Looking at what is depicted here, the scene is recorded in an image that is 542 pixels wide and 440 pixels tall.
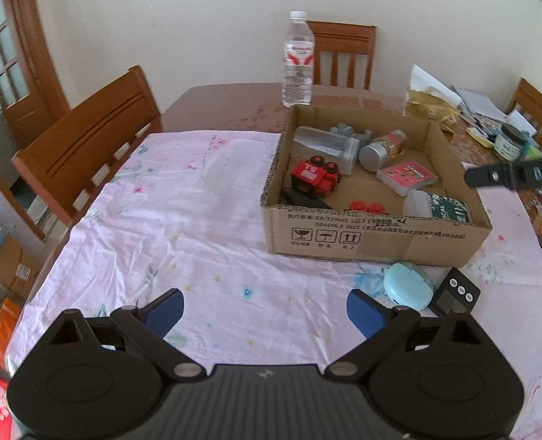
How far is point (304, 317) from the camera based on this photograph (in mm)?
246

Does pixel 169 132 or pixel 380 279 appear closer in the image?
pixel 380 279

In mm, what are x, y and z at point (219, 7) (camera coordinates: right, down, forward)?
(-240, -1034, 956)

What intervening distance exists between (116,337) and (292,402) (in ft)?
0.230

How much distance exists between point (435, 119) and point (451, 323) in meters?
0.574

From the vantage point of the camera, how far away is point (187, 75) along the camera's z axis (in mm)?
1262

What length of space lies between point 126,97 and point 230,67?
2.869 feet

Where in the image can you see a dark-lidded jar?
[510,141]

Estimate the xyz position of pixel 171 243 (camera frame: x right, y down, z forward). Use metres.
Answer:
(-0.121, 0.028, 0.308)

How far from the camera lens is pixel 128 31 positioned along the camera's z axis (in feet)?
3.412

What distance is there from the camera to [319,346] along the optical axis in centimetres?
22.4

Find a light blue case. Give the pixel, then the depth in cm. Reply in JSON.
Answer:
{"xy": [407, 284], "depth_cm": 23.9}

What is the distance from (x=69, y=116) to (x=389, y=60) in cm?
132.1

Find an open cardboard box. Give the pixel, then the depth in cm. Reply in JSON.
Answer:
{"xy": [375, 239], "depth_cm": 24.7}

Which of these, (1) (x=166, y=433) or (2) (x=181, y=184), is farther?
(2) (x=181, y=184)

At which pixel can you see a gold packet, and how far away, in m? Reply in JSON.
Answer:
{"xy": [428, 108], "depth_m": 0.473}

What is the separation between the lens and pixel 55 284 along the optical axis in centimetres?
26.7

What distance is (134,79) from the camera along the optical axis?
20.17 inches

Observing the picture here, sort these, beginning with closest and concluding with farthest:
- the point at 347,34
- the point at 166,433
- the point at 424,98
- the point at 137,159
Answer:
1. the point at 166,433
2. the point at 137,159
3. the point at 424,98
4. the point at 347,34

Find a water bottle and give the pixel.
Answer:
(297, 62)

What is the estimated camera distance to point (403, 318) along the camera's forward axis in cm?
8.2

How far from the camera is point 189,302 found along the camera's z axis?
258 millimetres
